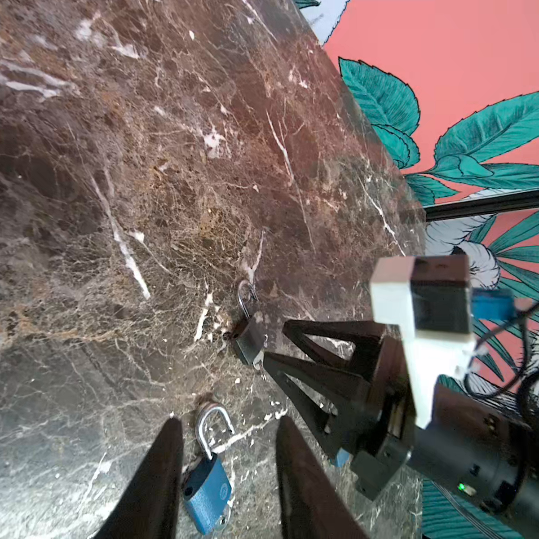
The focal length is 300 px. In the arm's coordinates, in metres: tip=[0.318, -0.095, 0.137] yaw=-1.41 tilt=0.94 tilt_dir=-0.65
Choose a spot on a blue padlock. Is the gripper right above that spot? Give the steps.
Blue padlock: at (207, 494)
Spot straight below the gripper: (74, 370)
Error right in the picture ≈ 0.096 m
Error up in the picture ≈ -0.097 m
Picture right, in the arm's axes = (cos(yaw), sin(yaw)) = (cos(-1.41), sin(-1.41)) = (0.160, -0.987)
Picture up, in the arm's axes = (-sin(yaw), cos(yaw)) = (0.987, 0.160)
Move = error right * picture right + error up * picture up = 0.096 * (0.160, -0.987) + (-0.097) * (0.987, 0.160) = (-0.080, -0.110) m
Goal = tip + move = (0.318, -0.095) + (-0.080, -0.110) = (0.238, -0.205) m
Distance to move = sqrt((-0.080)^2 + (-0.110)^2) = 0.136 m
Lined up (within 0.02 m)? 0.136 >= 0.02, so no
